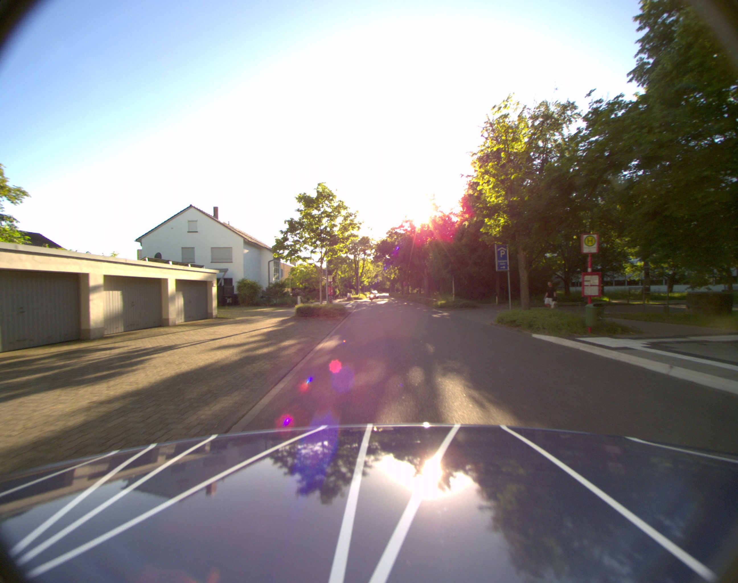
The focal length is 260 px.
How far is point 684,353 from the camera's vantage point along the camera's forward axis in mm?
6062

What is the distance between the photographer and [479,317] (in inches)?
625

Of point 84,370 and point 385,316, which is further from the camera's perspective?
point 385,316

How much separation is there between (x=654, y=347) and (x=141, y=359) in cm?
1286

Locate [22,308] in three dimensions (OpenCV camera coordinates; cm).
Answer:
(-840, 34, 626)

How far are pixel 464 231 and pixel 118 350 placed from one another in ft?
84.3

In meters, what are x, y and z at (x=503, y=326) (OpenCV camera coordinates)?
(5.74, 1.37, 11.18)

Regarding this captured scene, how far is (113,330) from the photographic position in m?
8.44

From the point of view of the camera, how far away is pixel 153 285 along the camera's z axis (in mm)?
10007

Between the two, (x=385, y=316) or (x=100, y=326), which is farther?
(x=385, y=316)

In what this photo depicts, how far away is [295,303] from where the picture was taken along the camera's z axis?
24.9 m

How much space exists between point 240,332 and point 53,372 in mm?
5153

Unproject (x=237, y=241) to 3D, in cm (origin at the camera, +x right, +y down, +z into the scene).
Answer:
(-1248, -493, 2429)

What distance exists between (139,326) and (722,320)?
22.7 m

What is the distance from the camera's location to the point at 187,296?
11801 millimetres

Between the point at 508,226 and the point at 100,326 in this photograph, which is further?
the point at 508,226

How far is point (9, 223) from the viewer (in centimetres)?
1712

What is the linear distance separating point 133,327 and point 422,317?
45.0ft

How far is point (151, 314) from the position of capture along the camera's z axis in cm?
988

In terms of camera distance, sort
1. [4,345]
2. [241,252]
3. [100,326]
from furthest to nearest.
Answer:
[241,252]
[100,326]
[4,345]

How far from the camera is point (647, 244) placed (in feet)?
32.9

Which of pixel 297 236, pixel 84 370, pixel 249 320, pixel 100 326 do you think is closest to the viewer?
pixel 84 370

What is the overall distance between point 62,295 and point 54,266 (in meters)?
0.90
